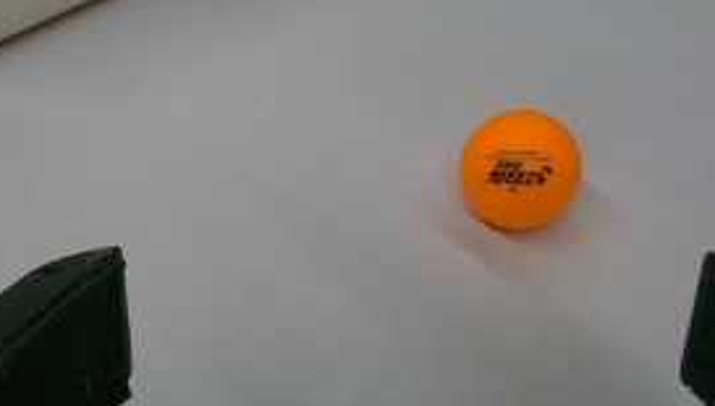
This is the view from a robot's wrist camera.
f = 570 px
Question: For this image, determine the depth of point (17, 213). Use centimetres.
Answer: roughly 21.6 centimetres

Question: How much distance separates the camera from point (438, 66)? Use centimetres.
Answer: roughly 26.7 centimetres

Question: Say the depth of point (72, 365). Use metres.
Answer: roughly 0.071 metres

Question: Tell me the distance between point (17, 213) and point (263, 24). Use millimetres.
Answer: roughly 151 millimetres

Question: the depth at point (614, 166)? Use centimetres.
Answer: roughly 22.2 centimetres

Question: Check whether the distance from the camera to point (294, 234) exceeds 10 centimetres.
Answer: yes

